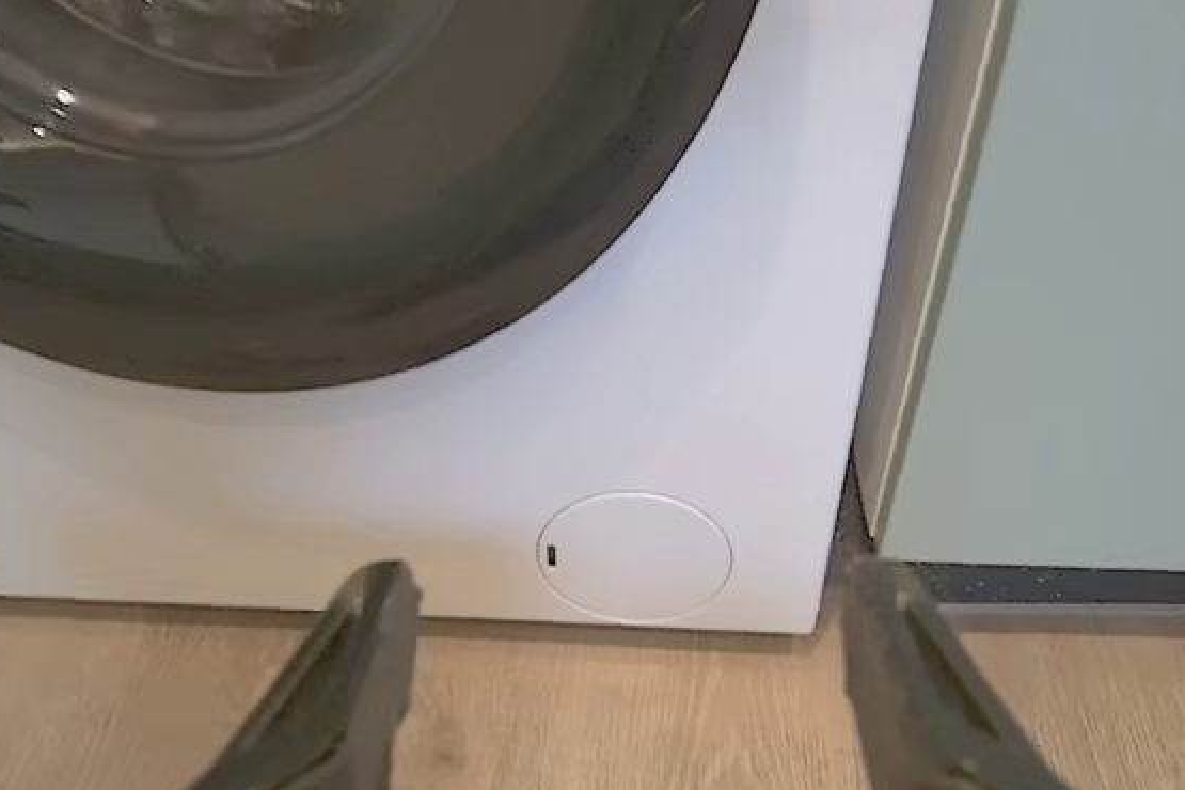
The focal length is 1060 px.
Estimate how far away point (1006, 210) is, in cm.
47.3
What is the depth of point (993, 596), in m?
0.662
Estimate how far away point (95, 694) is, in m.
0.645
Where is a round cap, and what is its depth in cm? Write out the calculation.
Location: (637, 556)
Opposite edges: (541, 559), (731, 559)
Size in the image = 731 - 541 = 190 px
Actual size ≈ 11.0 cm
Depth = focal length × actual size / size in the image = 1060 × 11.0 / 190 = 61.4 cm
